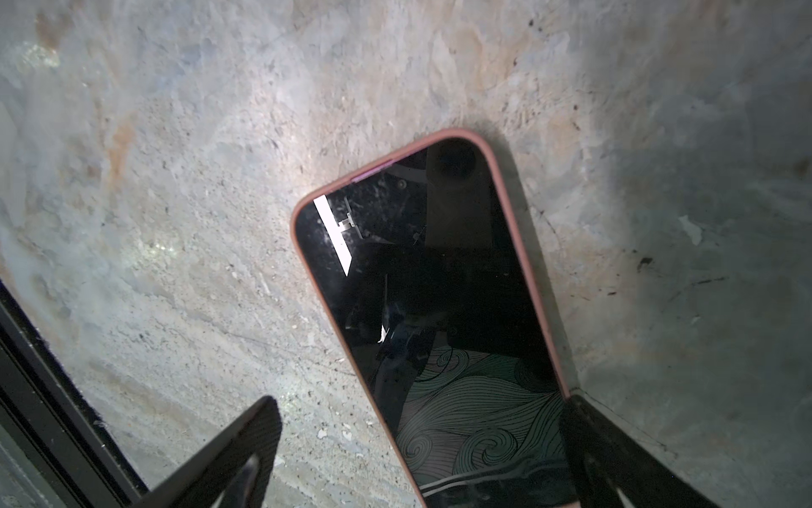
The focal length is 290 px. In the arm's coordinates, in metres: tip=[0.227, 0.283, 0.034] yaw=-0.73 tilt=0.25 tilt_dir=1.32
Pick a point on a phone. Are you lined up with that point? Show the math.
Phone: pixel (407, 238)
Spot straight below the gripper: (419, 374)
Error right in the picture ≈ -0.003 m
Error up in the picture ≈ 0.052 m
Picture right, in the arm's axes = (cos(yaw), sin(yaw)) = (cos(-0.73), sin(-0.73)) = (0.745, -0.667)
Picture up, in the arm's axes = (-sin(yaw), cos(yaw)) = (0.667, 0.745)
Move = error right · picture right + error up · picture up = -0.003 · (0.745, -0.667) + 0.052 · (0.667, 0.745) = (0.032, 0.041) m
Target = tip + move = (0.227, 0.283) + (0.032, 0.041) = (0.259, 0.324) m
Length of the move = √(0.032² + 0.041²) = 0.052 m
Lined up (within 0.02 m)? 0.052 ≥ 0.02, so no
